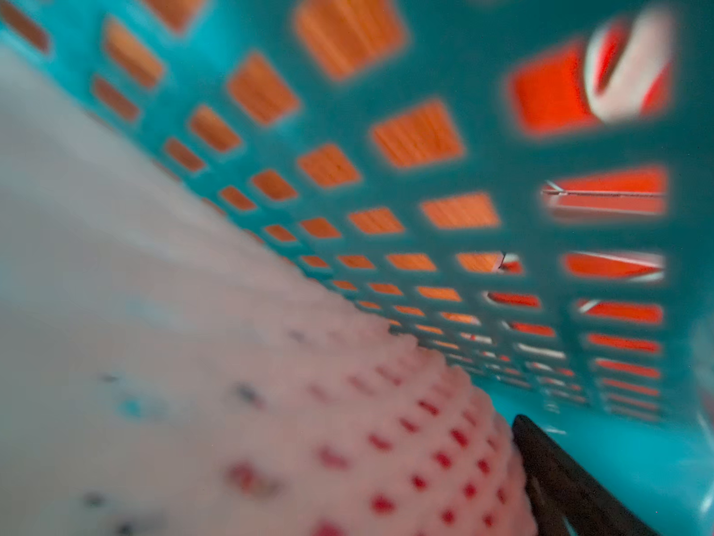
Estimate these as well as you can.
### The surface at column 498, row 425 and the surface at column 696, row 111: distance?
8 centimeters

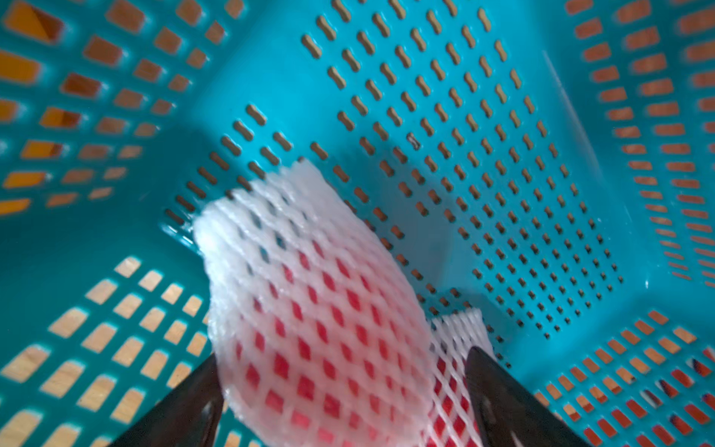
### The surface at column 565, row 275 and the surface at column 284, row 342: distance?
19 centimeters

